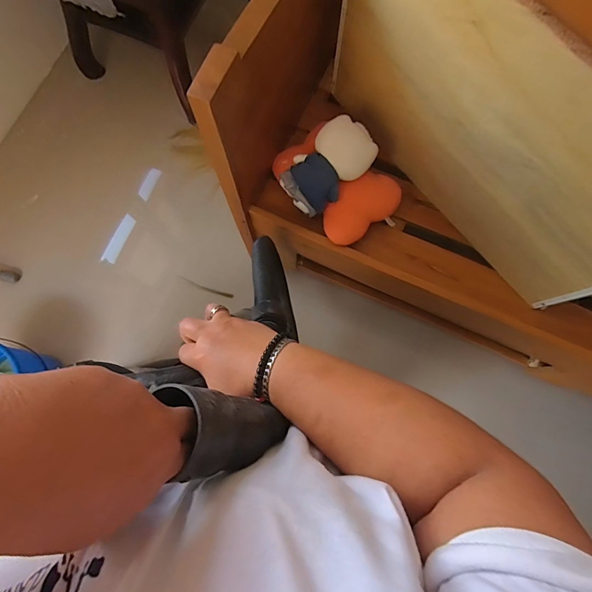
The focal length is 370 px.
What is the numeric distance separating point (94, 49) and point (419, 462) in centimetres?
158.9

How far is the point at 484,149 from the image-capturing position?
65.1 centimetres

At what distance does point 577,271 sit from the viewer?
0.664 m

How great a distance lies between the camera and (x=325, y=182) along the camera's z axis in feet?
2.578

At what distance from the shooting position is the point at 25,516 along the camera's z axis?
0.423 feet

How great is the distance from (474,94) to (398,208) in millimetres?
305

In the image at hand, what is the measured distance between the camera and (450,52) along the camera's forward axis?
1.888ft

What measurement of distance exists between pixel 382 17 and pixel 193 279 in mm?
2455

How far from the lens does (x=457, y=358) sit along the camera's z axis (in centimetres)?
112.9

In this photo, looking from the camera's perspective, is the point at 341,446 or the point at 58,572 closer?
the point at 58,572

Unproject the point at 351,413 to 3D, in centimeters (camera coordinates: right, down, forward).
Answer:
(4.0, 8.5, 26.6)

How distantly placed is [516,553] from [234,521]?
5.20 inches

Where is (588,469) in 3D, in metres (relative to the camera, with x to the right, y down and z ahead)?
(0.742, 0.439, 0.935)

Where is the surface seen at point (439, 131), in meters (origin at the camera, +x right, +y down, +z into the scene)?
(0.273, -0.313, 0.704)

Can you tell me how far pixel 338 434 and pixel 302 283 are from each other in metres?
0.896

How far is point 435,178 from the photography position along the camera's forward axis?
2.639 ft

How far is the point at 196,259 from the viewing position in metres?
2.802

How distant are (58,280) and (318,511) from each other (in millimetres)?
1397

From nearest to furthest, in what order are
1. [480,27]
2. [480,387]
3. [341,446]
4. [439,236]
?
1. [341,446]
2. [480,27]
3. [439,236]
4. [480,387]

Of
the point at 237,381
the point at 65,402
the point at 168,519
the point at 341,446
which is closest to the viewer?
the point at 65,402

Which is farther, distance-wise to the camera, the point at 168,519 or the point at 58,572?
the point at 168,519

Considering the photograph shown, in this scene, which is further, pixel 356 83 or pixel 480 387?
pixel 480 387

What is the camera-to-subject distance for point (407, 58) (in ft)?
2.139
